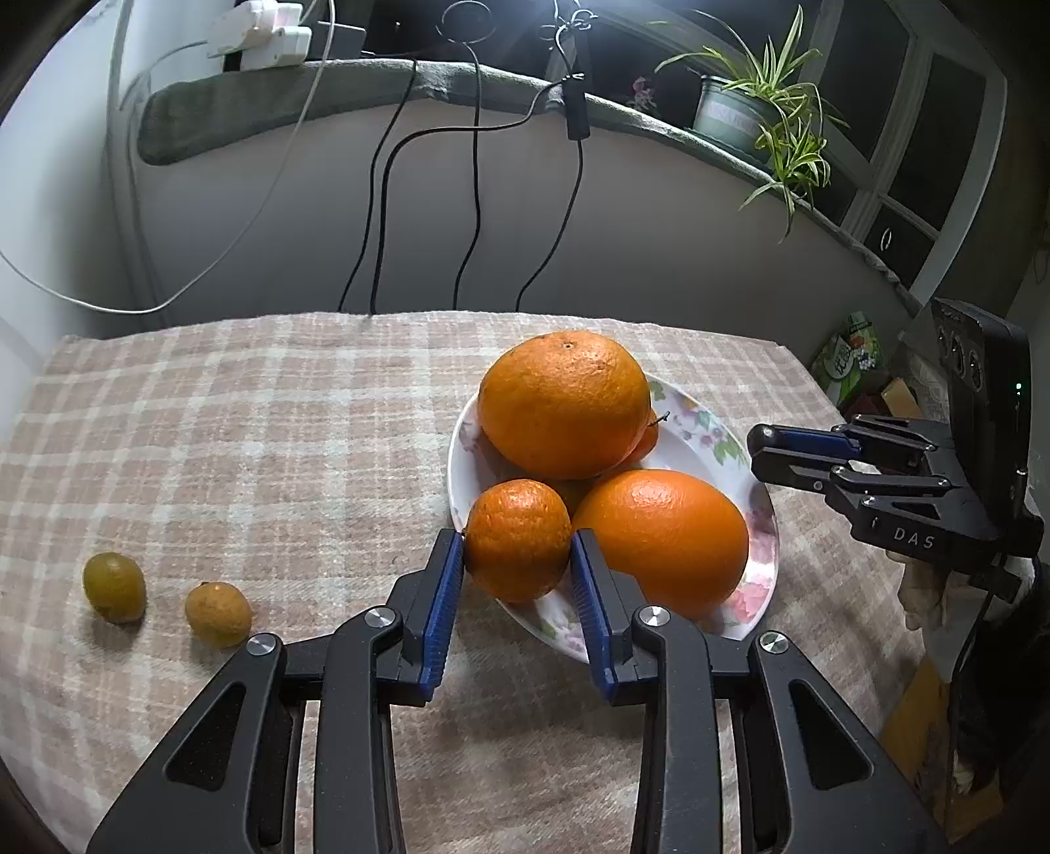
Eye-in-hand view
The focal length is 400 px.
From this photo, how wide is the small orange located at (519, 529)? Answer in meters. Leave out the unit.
0.031

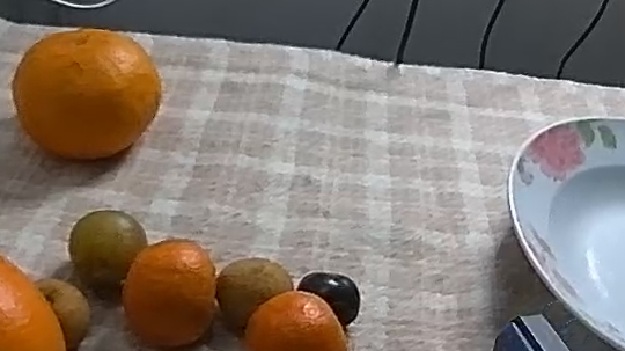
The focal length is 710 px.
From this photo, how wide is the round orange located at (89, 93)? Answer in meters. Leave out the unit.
0.072

